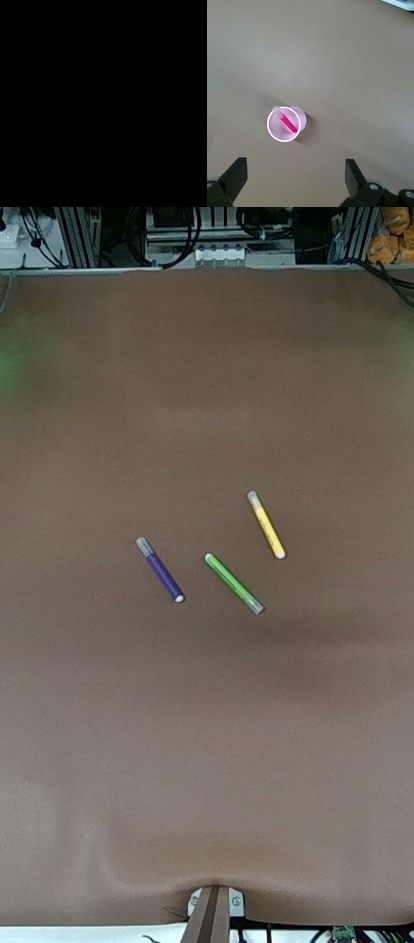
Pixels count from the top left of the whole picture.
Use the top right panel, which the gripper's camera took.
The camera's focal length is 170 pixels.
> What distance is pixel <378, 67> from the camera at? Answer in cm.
About 46.7 centimetres.
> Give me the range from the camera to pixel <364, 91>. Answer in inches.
Maybe 18.7 inches.
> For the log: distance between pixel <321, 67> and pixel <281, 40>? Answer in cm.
Straight line: 15.2 centimetres.
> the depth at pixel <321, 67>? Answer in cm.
Pixel <321, 67> sits about 49.2 centimetres away.
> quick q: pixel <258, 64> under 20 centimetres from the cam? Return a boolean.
false
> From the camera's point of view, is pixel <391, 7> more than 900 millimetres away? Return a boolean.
false
